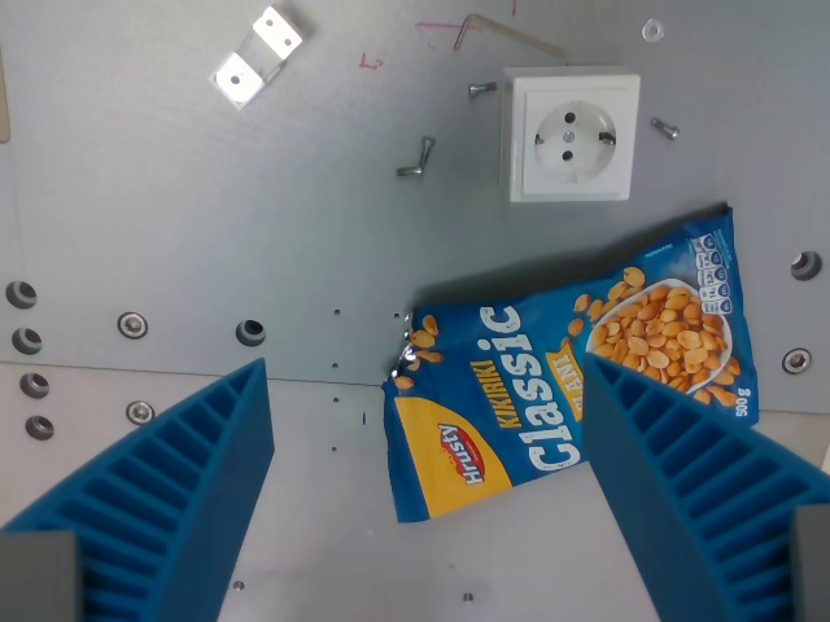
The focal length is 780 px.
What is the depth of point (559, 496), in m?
0.43
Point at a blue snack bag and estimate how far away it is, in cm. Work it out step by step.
Location: (483, 408)
Opposite edges: (383, 421), (742, 317)
Apparent span = sqrt((742 - 383)**2 + (421 - 317)**2) = 374 px
Real span ~ 17.8 cm
Distance from the camera = focal length * real span / apparent span = 780 * 17.8 / 374 = 37.1 cm
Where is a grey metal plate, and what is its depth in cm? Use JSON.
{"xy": [165, 204], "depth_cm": 36.6}
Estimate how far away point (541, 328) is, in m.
0.36
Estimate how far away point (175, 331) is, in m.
0.39
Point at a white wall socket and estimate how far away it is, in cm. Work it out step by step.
Location: (568, 117)
Opposite edges: (570, 66), (570, 200)
Apparent span = 200 - 66 = 134 px
Real span ~ 5.6 cm
Distance from the camera = focal length * real span / apparent span = 780 * 5.6 / 134 = 32.6 cm
